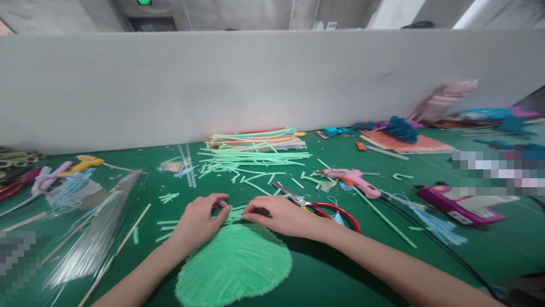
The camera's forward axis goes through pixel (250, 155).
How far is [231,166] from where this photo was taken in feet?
1.41

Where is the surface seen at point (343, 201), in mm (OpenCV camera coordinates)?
(217, 143, 318)

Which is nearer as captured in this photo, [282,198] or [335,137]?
[282,198]

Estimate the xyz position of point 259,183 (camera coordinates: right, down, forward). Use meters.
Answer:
(0.024, 0.101, 0.370)

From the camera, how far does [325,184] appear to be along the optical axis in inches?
14.08

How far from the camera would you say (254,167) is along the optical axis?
0.42 m

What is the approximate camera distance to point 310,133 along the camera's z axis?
614 mm

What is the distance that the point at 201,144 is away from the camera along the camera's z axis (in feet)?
1.89

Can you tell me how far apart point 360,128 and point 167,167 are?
0.81 m

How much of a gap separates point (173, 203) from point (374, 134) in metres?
0.81

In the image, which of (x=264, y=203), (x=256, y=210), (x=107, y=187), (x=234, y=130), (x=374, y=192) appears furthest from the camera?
(x=234, y=130)

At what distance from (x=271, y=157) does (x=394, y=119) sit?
22.05 inches

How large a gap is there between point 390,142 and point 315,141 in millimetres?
282

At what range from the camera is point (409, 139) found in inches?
20.20

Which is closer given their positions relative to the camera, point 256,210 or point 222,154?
point 256,210

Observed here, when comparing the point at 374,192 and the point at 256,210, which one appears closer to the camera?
the point at 256,210

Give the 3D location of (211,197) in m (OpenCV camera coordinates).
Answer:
(-0.081, 0.114, 0.278)

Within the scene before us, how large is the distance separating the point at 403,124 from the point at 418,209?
459 mm

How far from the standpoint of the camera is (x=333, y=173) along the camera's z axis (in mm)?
369

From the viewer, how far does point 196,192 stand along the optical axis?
35.5 centimetres

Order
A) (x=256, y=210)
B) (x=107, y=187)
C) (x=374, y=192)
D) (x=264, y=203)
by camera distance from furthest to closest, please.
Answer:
(x=107, y=187)
(x=374, y=192)
(x=256, y=210)
(x=264, y=203)

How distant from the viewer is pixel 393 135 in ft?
1.82

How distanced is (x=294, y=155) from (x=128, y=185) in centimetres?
50.1
